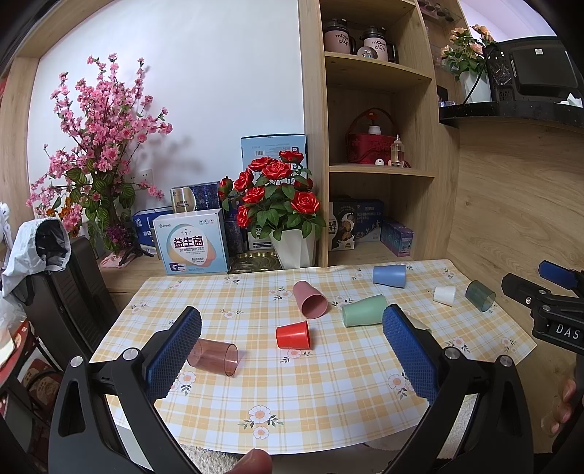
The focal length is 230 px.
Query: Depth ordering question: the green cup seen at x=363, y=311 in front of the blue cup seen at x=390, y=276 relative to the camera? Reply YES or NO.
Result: YES
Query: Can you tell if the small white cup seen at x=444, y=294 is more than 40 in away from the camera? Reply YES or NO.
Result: NO
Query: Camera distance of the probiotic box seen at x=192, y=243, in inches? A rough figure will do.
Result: Around 31 in.
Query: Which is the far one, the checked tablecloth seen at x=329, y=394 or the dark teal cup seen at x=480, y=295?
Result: That's the dark teal cup.
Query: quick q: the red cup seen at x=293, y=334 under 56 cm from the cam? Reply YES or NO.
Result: YES
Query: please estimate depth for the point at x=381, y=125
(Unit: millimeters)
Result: It's about 889 mm away.
